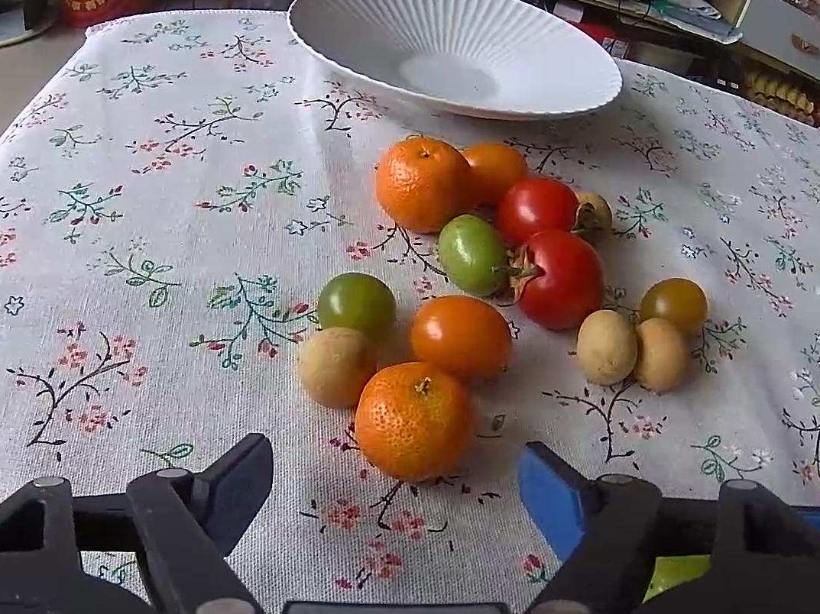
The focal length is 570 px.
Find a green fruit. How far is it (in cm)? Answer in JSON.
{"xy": [473, 254], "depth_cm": 21.6}
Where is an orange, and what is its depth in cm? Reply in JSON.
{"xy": [413, 413], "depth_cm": 15.8}
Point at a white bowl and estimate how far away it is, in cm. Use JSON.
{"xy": [426, 40], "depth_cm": 36.3}
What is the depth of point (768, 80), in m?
1.238
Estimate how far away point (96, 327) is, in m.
0.191
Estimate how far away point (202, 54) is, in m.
0.338
